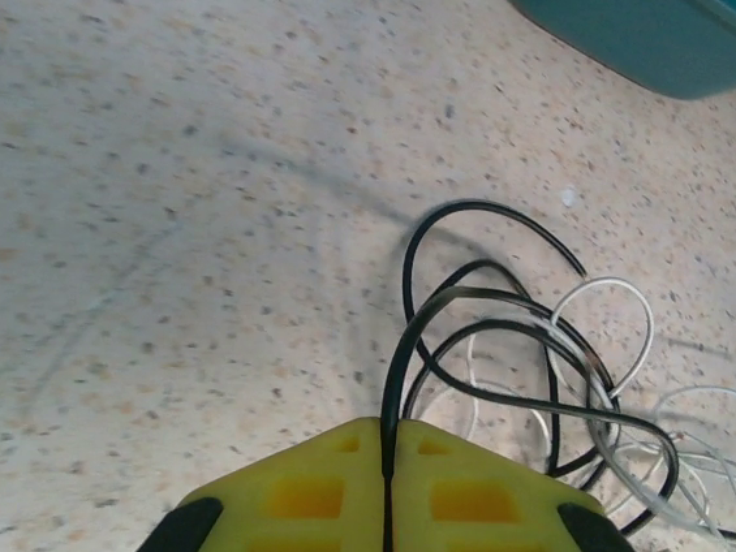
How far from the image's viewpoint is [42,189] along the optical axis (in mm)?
144

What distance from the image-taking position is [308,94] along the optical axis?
17.3cm

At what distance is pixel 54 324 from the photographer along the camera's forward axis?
143 mm

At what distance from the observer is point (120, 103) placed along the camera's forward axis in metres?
0.152

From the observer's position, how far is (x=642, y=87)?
23.0 cm

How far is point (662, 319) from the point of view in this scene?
0.740ft

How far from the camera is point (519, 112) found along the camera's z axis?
0.670 feet

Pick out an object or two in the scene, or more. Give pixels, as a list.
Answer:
- thin white wire (607, 280)

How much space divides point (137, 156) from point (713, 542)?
28.5 cm

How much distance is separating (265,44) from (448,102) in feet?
0.232

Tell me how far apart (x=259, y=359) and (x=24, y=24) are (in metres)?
0.119

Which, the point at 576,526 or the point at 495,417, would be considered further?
the point at 495,417

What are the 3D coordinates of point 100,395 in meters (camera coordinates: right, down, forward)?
(-0.076, 0.034, 0.146)

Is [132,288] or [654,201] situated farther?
[654,201]

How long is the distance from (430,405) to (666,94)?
0.179 metres

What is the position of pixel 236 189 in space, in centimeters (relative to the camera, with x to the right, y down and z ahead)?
(-4.2, -2.8, 16.3)

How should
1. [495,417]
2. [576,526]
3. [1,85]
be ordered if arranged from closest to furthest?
[576,526], [1,85], [495,417]

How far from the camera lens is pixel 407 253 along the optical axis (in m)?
0.181
